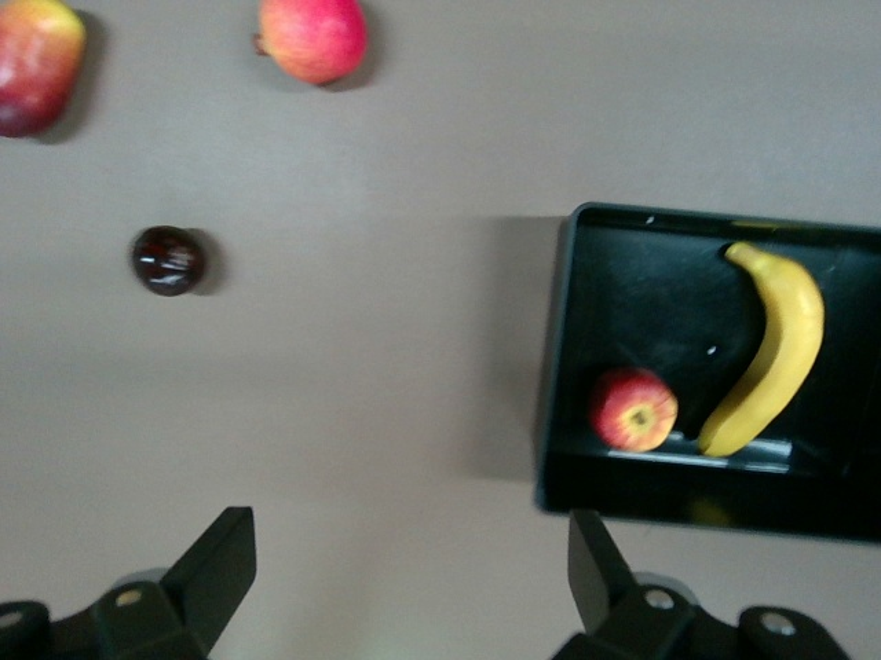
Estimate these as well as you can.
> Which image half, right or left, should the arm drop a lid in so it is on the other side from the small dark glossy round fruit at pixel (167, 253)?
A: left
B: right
B
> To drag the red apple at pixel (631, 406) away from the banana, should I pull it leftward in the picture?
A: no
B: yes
B
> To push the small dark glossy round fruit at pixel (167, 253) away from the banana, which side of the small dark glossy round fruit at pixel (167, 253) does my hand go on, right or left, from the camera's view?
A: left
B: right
B
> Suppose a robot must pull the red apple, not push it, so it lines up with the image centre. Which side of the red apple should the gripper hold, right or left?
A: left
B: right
A
